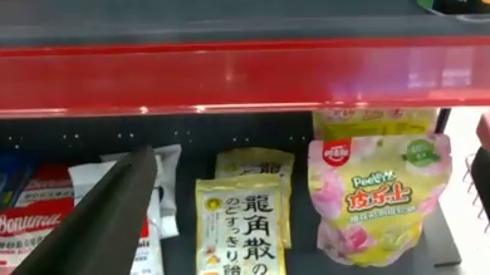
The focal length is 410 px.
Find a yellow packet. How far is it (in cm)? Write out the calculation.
Pixel: (239, 201)
Edge pixels: (198, 237), (279, 233)
Apparent size = sqrt((279 - 198)**2 + (237 - 233)**2) = 81 px
Actual size ~ 11.8 cm
Depth = focal length * actual size / apparent size = 410 * 11.8 / 81 = 59.7 cm
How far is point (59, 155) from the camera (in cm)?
73.8
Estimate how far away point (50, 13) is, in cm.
24.2
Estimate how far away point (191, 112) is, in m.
0.244
